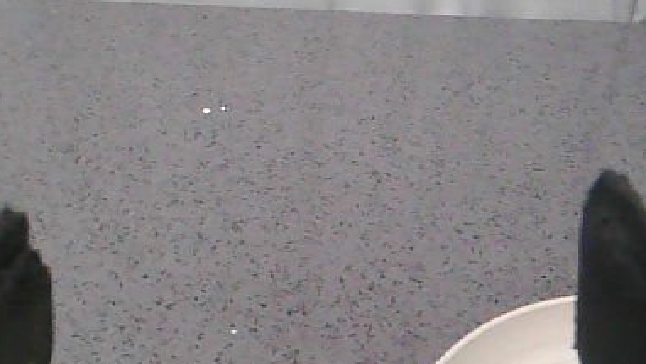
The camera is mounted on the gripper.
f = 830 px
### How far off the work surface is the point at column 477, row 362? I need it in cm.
2.0 centimeters

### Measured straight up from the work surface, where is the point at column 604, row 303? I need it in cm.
22.3 centimeters

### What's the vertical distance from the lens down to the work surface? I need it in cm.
29.2 centimeters

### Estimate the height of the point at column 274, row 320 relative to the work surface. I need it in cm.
0.0 centimeters

